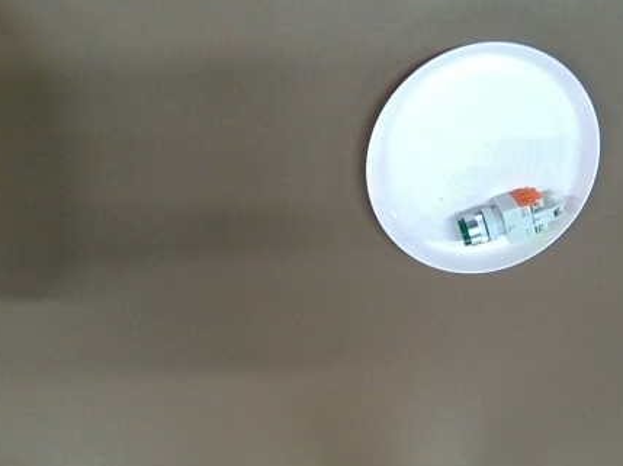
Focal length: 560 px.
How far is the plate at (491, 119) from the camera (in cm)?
44.8
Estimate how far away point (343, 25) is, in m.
0.413
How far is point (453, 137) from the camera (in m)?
0.446
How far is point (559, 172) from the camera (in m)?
0.460
